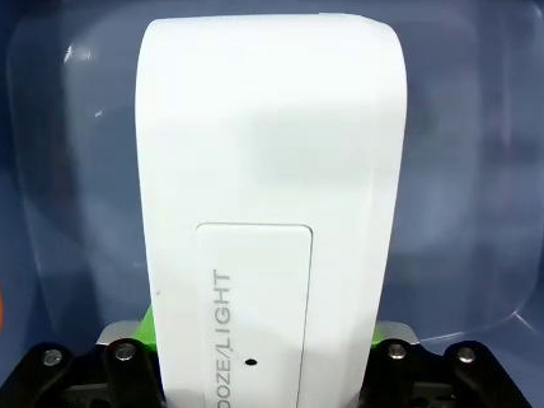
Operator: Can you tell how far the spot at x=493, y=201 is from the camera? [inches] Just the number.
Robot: 8.6
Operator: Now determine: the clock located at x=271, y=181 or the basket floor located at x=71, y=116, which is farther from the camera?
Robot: basket floor
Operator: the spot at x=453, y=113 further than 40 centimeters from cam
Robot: no
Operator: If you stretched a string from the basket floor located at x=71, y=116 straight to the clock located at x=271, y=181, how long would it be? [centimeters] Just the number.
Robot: 13.9
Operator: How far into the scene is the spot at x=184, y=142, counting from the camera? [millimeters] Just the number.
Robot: 85
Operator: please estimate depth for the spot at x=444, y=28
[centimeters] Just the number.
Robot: 19.5
